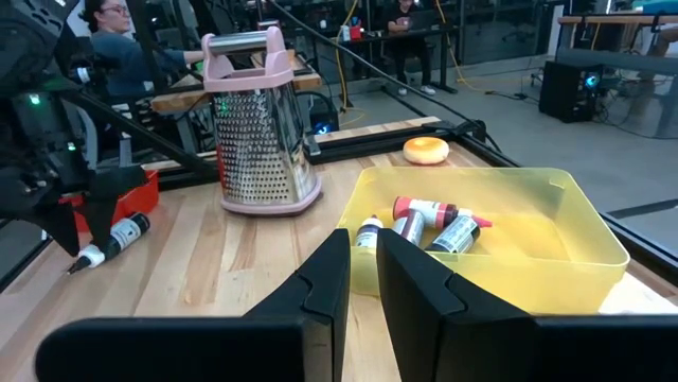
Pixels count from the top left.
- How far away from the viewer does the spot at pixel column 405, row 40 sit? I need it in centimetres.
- Approximately 392.3 centimetres.
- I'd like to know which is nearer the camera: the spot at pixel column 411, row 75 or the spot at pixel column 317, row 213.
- The spot at pixel column 317, row 213.
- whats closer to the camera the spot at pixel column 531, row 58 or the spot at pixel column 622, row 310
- The spot at pixel column 622, row 310.
